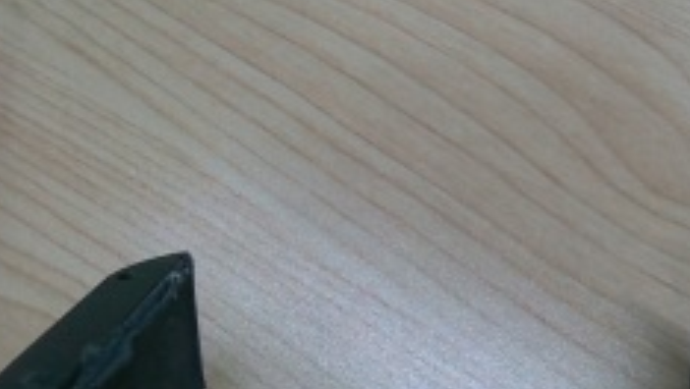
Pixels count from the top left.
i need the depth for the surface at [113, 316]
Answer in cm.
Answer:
7.4 cm
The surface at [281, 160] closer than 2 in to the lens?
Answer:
No
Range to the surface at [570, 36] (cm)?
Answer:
14.1 cm
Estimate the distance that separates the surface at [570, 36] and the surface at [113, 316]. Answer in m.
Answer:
0.112 m
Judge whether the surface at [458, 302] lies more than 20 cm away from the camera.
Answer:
No
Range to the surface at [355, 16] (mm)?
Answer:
148 mm
